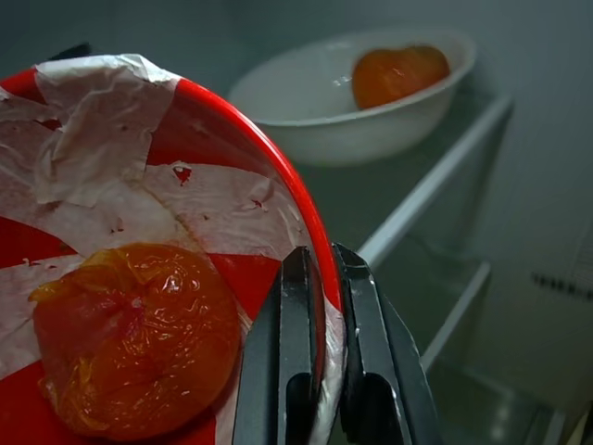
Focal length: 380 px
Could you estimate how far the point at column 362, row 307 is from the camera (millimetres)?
Approx. 76 mm
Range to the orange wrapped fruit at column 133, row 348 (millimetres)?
Approx. 114 mm
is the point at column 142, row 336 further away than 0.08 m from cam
Yes
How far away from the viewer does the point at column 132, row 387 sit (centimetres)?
Approx. 11 cm
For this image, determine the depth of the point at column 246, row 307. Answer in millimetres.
Approx. 133 mm
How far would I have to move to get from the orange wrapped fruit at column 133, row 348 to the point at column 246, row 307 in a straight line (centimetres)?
Approx. 4 cm
